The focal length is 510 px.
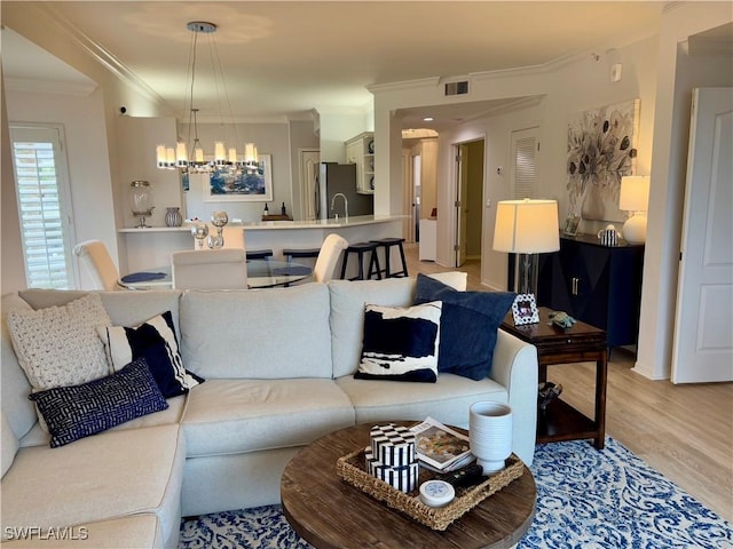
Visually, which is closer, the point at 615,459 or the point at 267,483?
the point at 267,483

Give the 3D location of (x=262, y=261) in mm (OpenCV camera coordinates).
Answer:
(-978, -124, 4836)

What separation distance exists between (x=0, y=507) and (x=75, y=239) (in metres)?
3.99

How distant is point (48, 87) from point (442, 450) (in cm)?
490

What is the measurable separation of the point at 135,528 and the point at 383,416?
3.50 feet

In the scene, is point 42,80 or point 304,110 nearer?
point 42,80

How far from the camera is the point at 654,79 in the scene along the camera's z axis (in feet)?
13.3

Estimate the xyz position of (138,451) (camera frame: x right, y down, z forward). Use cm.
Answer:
(-81, 63, 181)

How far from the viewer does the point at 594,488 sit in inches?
93.0

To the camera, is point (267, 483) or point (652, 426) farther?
point (652, 426)

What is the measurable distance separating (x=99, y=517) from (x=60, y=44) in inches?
151

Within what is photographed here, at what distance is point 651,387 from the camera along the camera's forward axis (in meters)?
3.54

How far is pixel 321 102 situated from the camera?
7.66 meters

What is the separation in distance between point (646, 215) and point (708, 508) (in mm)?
2411

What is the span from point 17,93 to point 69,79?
49cm

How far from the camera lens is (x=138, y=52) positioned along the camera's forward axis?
4785 mm

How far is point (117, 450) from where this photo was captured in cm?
182

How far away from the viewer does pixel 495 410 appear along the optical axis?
161 centimetres

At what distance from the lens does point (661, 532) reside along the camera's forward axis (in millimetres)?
2062

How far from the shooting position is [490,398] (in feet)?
7.72

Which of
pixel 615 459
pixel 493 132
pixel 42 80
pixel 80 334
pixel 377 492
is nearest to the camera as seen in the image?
pixel 377 492

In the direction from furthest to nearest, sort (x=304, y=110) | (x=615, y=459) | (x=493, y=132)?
(x=304, y=110) > (x=493, y=132) > (x=615, y=459)

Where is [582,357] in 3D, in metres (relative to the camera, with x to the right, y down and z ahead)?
(1.10, 0.42, 2.60)
